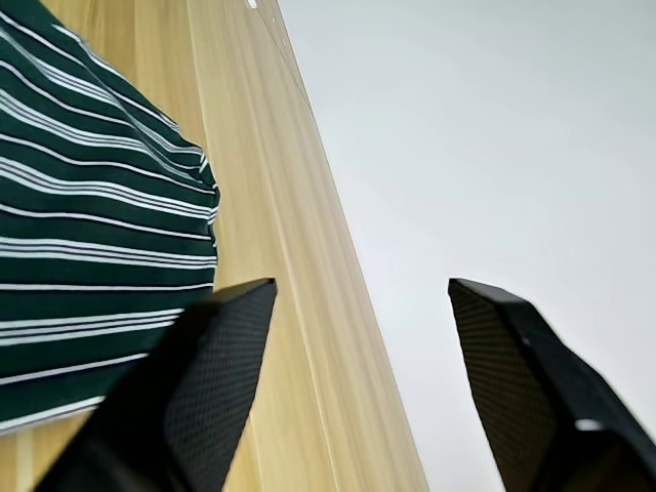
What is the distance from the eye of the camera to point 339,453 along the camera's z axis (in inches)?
13.23

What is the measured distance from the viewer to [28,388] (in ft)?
0.418

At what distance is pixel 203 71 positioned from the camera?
35.0 centimetres

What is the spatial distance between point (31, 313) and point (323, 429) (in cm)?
26.8

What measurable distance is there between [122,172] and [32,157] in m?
0.043

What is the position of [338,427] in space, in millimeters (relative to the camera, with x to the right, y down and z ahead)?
(9, 184, 355)

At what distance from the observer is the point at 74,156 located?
0.170 metres

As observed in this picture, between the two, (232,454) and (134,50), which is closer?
(232,454)

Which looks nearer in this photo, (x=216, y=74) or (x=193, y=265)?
(x=193, y=265)

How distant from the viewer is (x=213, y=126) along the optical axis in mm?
333

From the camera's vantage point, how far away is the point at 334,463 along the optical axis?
31.8cm

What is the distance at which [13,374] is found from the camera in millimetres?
125

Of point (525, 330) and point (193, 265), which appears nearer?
point (525, 330)

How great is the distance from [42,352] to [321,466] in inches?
9.78

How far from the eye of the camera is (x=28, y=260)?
5.64 inches

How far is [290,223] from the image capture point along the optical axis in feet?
1.378

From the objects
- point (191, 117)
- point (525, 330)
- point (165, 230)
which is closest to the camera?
point (525, 330)

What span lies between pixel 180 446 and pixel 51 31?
0.826ft

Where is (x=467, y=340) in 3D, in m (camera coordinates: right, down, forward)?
(0.037, 0.020, 0.084)

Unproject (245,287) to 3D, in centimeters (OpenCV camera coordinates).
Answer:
(-2.3, 0.6, 8.5)

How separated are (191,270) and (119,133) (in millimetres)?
97

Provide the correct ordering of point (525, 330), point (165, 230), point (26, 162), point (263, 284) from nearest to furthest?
point (525, 330) < point (263, 284) < point (26, 162) < point (165, 230)

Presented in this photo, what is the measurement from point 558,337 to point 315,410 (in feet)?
0.978
